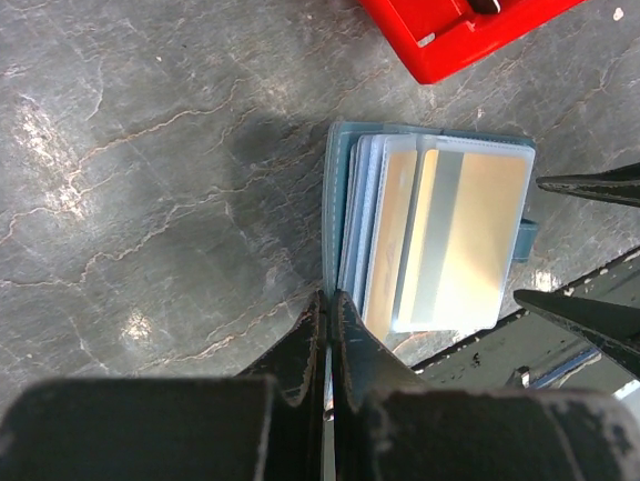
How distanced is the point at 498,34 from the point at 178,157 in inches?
4.73

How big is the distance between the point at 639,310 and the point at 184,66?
0.762 feet

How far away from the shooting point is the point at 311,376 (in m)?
0.079

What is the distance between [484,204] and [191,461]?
19.4 cm

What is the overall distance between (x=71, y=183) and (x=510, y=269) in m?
0.223

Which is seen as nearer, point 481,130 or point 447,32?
point 447,32

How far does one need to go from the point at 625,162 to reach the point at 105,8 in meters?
0.284

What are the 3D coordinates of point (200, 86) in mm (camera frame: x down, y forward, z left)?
(-57, 161, 44)

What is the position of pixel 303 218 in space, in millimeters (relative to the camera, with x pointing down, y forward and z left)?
(-10, 191, 7)

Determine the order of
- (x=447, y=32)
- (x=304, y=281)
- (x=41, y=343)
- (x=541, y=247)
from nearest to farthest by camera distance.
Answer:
(x=447, y=32) < (x=41, y=343) < (x=304, y=281) < (x=541, y=247)

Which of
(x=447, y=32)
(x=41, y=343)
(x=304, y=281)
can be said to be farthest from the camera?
(x=304, y=281)

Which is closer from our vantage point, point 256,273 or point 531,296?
point 256,273

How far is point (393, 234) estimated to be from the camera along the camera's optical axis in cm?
16.5

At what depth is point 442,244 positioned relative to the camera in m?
0.201

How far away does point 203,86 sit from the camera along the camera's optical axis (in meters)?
0.162

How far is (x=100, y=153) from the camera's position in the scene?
0.156 meters

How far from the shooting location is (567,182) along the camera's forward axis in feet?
0.642

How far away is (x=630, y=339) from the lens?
18.2 cm

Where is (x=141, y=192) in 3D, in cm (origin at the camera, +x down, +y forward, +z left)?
(-1.8, 16.5, 6.7)

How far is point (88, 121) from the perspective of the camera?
152 mm

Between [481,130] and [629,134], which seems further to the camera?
[629,134]

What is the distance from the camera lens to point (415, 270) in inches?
7.83

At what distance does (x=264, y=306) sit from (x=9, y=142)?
4.38 inches
